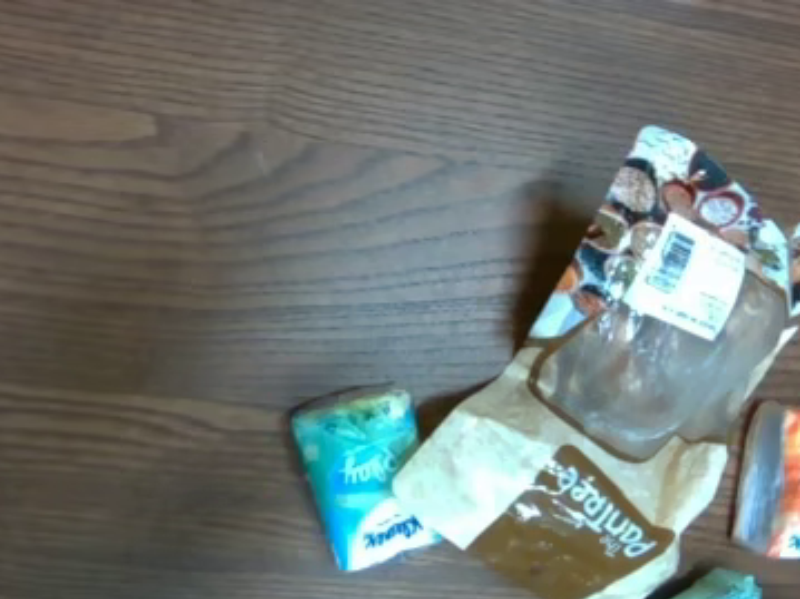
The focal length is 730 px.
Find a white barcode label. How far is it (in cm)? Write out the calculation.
Pixel: (685, 288)
Endpoints: (669, 321), (712, 235)
Apparent size = √((712 - 669)² + (321 - 235)²) = 96 px
True size ≈ 3.8 cm
Distance = focal length · true size / apparent size = 730 · 3.8 / 96 = 28.9 cm
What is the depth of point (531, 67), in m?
0.339
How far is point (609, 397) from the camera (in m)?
0.322
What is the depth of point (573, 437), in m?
0.313
